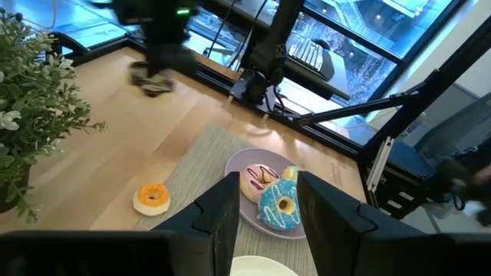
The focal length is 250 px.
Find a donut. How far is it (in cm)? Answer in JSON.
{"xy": [278, 202], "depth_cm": 40.5}
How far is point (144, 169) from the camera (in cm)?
40.9
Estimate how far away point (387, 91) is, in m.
3.287
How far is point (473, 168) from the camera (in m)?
0.680
